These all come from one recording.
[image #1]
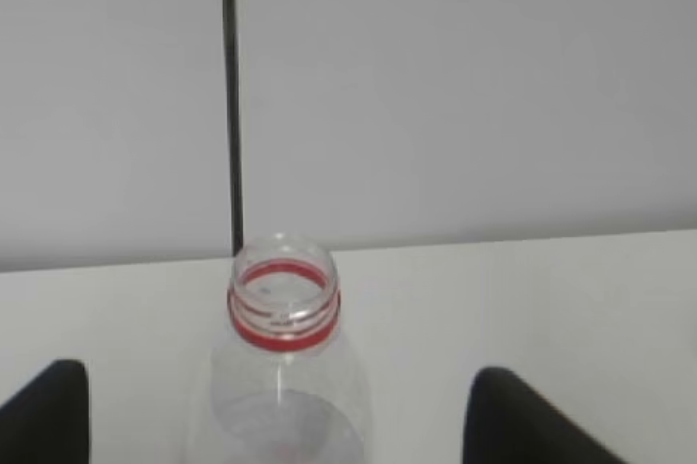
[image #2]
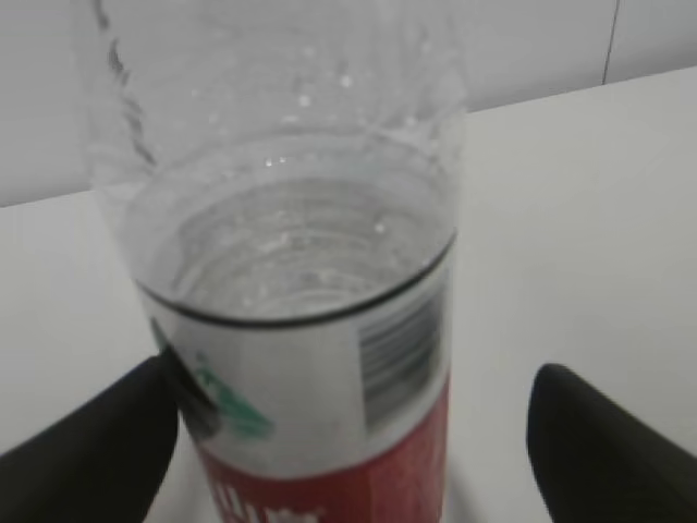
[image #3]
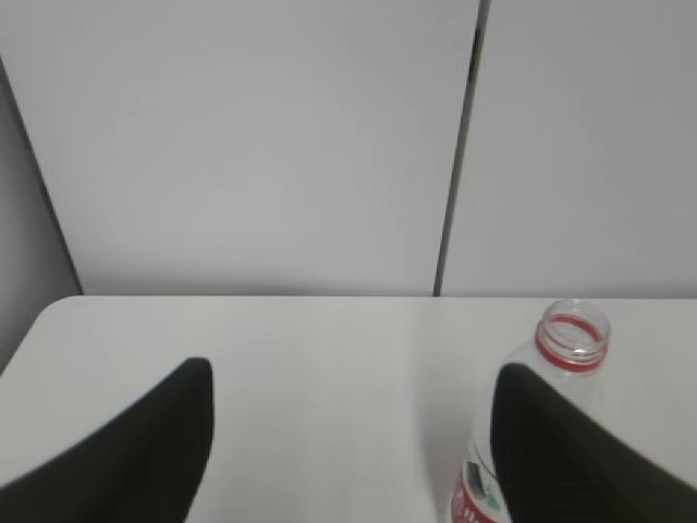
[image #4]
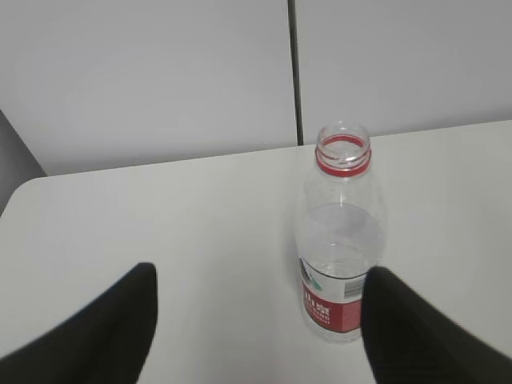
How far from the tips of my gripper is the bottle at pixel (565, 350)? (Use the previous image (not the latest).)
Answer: 0.148 metres
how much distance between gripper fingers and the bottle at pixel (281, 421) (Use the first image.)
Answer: 0.090 metres
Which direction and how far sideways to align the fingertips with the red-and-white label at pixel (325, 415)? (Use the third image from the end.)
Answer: Left 0.006 metres
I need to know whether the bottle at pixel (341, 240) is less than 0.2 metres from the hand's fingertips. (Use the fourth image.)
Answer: Yes
